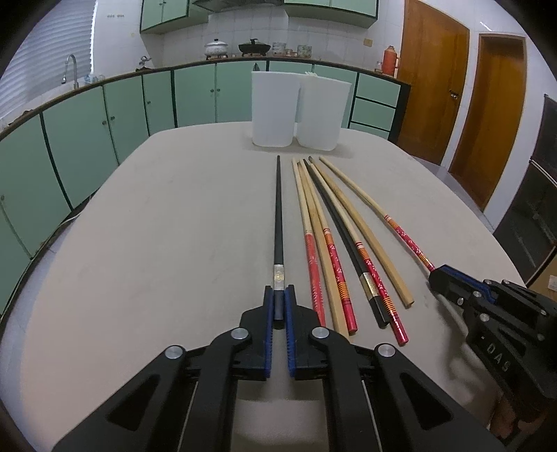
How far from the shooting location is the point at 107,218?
0.175 metres

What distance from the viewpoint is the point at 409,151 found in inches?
80.45

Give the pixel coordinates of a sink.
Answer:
[75, 80]

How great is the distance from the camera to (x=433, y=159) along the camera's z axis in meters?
2.011

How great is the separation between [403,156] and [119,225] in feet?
1.626

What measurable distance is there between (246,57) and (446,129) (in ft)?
7.546

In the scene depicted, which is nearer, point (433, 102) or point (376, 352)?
point (376, 352)

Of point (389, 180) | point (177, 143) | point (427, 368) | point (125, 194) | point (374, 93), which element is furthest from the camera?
point (374, 93)

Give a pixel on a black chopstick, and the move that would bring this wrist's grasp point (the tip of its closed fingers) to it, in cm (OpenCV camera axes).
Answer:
[277, 216], offset (0.0, -5.3, 5.5)

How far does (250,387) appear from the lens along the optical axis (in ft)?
0.296

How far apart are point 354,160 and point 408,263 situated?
0.685 feet

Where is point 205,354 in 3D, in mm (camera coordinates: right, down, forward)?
(-25, 41, 63)

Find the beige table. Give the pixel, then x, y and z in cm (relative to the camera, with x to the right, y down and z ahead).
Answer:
[157,243], at (-10.0, 0.6, 15.7)

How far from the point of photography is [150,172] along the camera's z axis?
0.810 feet

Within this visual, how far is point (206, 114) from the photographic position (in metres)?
1.699

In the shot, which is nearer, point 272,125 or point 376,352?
point 376,352

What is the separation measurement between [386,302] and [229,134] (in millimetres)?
367

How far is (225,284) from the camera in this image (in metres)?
0.136

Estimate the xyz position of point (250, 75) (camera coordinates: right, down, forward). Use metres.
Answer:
(-0.229, -1.345, 1.405)

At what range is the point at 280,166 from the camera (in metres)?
0.262
